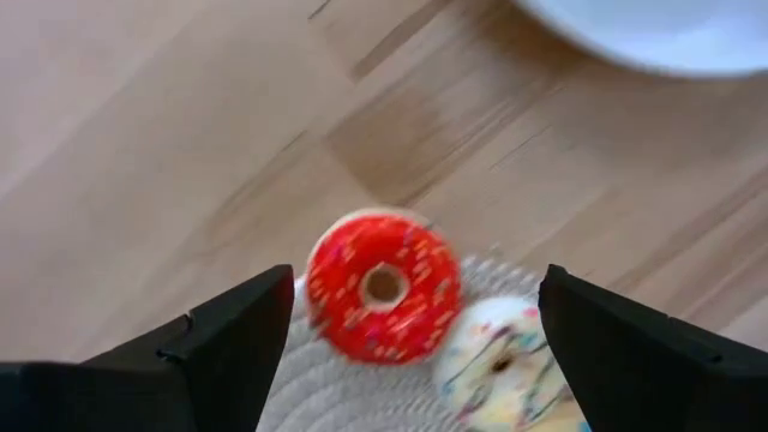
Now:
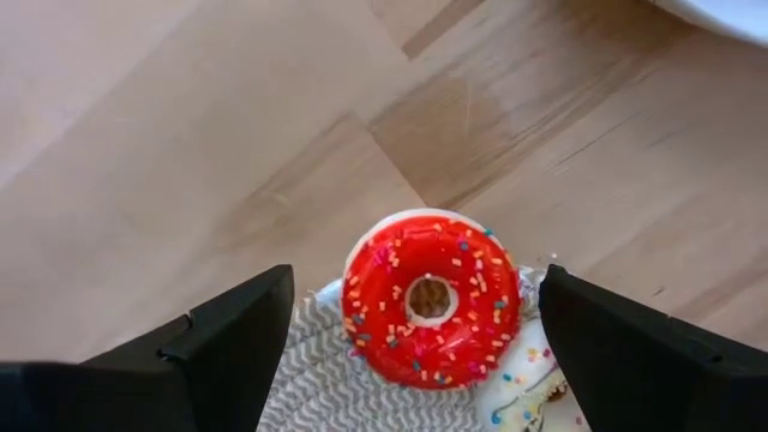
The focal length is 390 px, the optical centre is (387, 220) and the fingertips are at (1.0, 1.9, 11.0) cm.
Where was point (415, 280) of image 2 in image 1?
[369, 270]
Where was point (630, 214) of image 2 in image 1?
[555, 209]
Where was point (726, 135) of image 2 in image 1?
[627, 141]
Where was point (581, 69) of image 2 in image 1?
[504, 84]
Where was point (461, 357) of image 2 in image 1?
[411, 334]
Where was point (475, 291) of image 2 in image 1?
[421, 276]
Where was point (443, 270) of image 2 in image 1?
[393, 260]
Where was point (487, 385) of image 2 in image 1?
[437, 359]
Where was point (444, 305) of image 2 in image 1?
[396, 290]
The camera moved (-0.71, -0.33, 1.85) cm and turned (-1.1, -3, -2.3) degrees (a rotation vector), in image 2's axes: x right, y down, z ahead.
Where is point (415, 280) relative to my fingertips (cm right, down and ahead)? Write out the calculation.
In image 1: (369, 270)
Lens distortion: small
Corrected for the turn = (369, 270) rotated by (1.1, 3, 2.3) degrees = (388, 262)
Shift in x = 388 - 415 = -27 px
Pixels from centre = 388 - 387 = 1 px
Depth = (focal length * move right - pixels from centre * move ahead) / shift = (390 * (-0.71) - 1 * 1.85) / (-27) = (-276.9 - 1.85) / (-27) = -278.75 / (-27) = 10.3 cm
Right of the camera = (x - centre x) * depth / focal length = (415 - 387) * 10.3 / 390 = 0.7 cm
Down from the camera = (y - centre y) * depth / focal length = (280 - 220) * 10.3 / 390 = 1.6 cm
Offset = (right, down, depth) - fingertips = (0.7, 1.6, 10.3) - (1.0, 1.9, 11.0) = (-0.3, -0.3, -0.7) cm
Between the fingers? yes
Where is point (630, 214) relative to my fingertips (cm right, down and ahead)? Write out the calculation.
In image 1: (555, 209)
Lens distortion: small
Corrected for the turn = (555, 209) rotated by (1.1, 3, 2.3) degrees = (580, 208)
Shift in x = 580 - 630 = -50 px
Pixels from centre = 580 - 387 = 193 px
Depth = (focal length * move right - pixels from centre * move ahead) / shift = (390 * (-0.71) - 193 * 1.85) / (-50) = (-276.9 - 357.05) / (-50) = -633.95 / (-50) = 12.7 cm
Right of the camera = (x - centre x) * depth / focal length = (630 - 387) * 12.7 / 390 = 7.9 cm
Down from the camera = (y - centre y) * depth / focal length = (214 - 220) * 12.7 / 390 = -0.2 cm
Offset = (right, down, depth) - fingertips = (7.9, -0.2, 12.7) - (1.0, 1.9, 11.0) = (6.9, -2.1, 1.7) cm
Between the fingers? no
